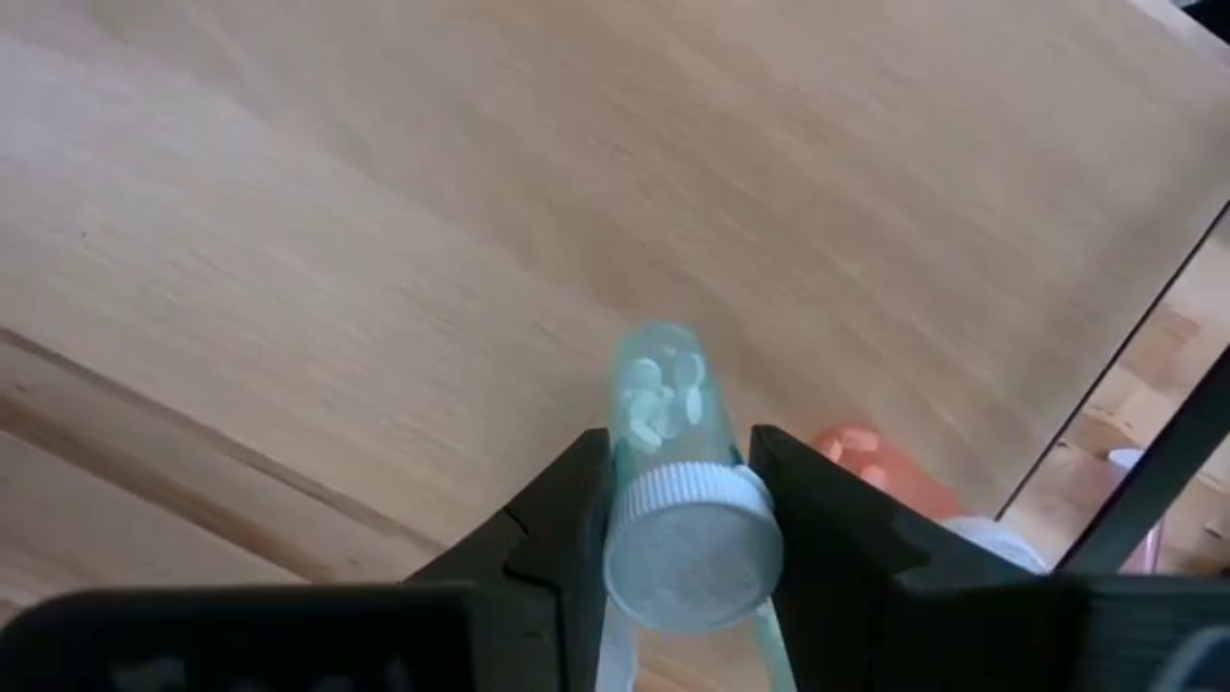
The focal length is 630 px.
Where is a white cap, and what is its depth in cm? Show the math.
Position in the image: (694, 537)
Edge pixels: (692, 462), (692, 631)
Size in the image = 631 - 462 = 169 px
Actual size ≈ 2.4 cm
Depth = focal length · actual size / size in the image = 630 · 2.4 / 169 = 8.9 cm
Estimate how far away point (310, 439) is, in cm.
15.5
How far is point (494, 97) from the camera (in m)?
0.139
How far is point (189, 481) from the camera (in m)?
0.311
